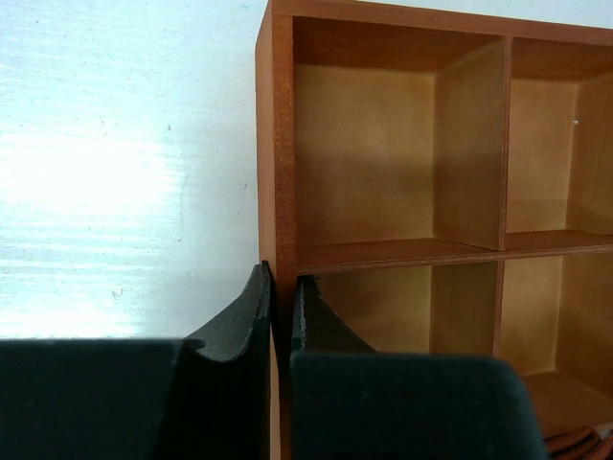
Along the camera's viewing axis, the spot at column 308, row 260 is 140mm out.
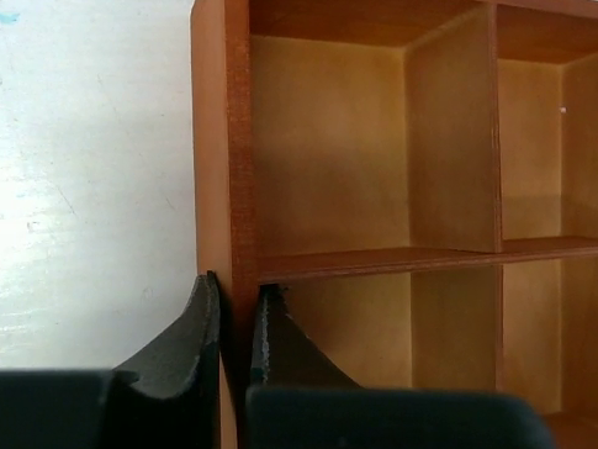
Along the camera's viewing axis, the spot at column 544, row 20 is 170mm out.
